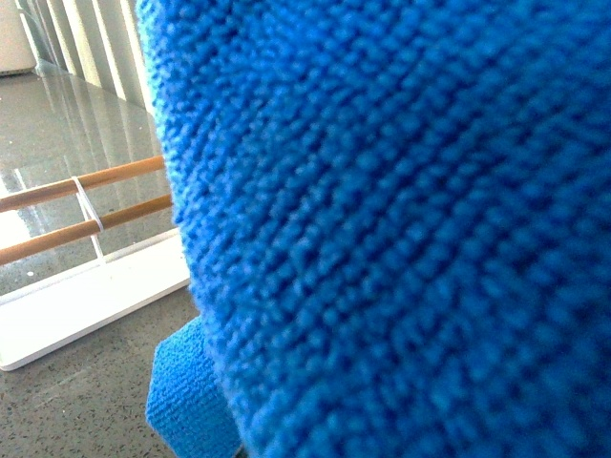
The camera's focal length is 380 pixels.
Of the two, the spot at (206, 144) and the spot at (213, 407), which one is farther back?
the spot at (213, 407)
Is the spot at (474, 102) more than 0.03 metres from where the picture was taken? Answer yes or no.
yes
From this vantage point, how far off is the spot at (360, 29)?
0.062 metres
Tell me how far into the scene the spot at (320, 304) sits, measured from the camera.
0.058 metres
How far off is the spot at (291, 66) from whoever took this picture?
0.064 metres
